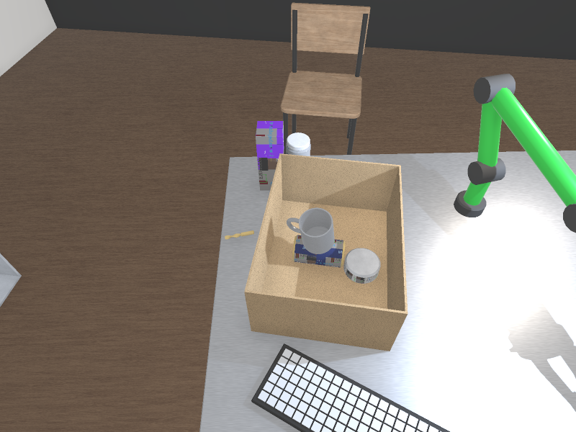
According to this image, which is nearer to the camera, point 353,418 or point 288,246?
point 353,418

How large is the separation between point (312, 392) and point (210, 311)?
1.19 meters

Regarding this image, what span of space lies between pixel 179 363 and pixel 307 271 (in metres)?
1.04

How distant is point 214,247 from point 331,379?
142.9 cm

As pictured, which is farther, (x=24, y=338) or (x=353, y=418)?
(x=24, y=338)

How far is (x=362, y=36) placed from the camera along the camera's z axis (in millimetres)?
2184

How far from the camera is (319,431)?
724 mm

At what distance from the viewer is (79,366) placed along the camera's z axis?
67.35 inches

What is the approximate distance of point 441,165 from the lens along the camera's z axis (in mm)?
1218

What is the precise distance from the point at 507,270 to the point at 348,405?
525 millimetres

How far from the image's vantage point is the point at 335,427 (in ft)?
2.39

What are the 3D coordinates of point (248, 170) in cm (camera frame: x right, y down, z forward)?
(-12.0, -14.0, 120.8)

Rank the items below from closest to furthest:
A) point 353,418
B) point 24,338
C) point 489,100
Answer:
point 353,418, point 489,100, point 24,338

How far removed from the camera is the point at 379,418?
0.74m

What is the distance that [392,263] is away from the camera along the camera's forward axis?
907 mm

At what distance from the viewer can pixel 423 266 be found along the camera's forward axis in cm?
97.6

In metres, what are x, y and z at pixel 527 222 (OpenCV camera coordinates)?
(0.645, 0.018, 1.066)

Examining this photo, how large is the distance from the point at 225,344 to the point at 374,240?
0.45 meters

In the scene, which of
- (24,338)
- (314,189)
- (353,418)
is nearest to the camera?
(353,418)

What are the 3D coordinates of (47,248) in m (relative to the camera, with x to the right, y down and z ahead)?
(-1.289, 0.172, 2.125)

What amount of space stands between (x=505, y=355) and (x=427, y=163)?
603mm

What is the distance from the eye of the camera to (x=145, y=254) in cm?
209.3
